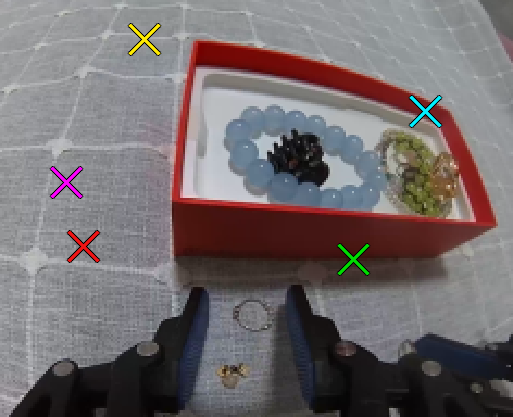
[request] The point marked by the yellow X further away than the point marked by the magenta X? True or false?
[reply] True
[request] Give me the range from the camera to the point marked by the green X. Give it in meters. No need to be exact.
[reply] 0.16 metres
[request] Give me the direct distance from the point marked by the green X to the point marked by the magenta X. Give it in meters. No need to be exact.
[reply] 0.17 metres
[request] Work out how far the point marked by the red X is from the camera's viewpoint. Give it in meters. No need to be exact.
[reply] 0.12 metres
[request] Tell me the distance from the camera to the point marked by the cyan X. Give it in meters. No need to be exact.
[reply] 0.17 metres
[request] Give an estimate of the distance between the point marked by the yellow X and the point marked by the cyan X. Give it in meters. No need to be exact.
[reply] 0.23 metres
